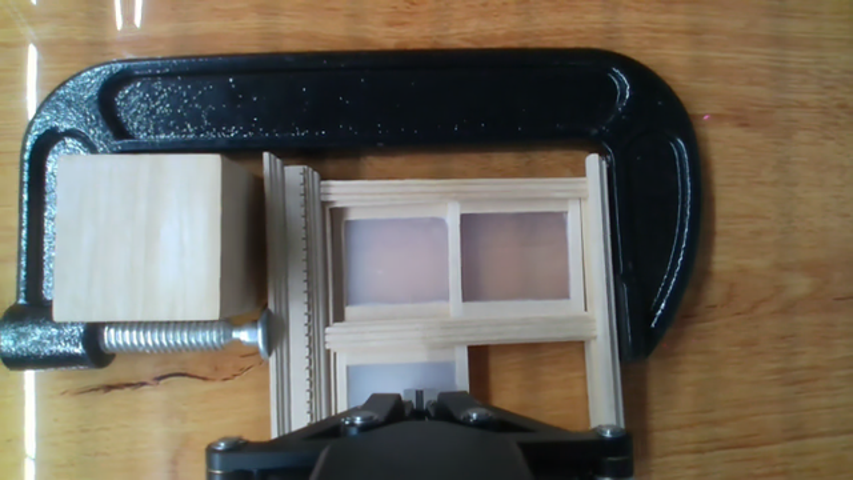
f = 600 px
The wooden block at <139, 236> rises 56 millimetres from the work surface.
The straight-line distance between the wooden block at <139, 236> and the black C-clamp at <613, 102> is 204 millimetres.
